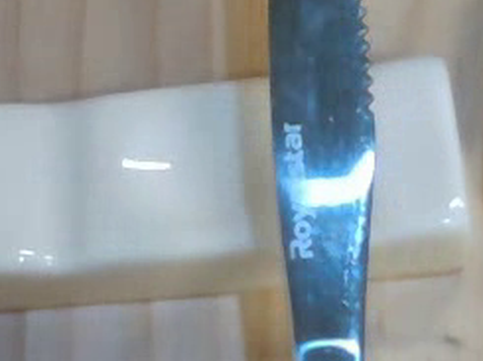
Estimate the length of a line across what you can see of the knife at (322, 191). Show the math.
True span: about 1.4 cm
Opposite edges: (276, 193), (371, 189)
Span in pixels = sqrt((371 - 276)^2 + (193 - 189)^2) = 95 px
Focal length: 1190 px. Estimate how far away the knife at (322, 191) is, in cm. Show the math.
Depth = focal length * true span / span in pixels = 1190 * 1.4 / 95 = 17.5 cm
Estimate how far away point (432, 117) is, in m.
0.240
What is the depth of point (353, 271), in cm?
17.9
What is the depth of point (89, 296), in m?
0.255
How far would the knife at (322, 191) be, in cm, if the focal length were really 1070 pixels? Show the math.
Depth = focal length * true span / span in pixels = 1070 * 1.4 / 95 = 15.8 cm
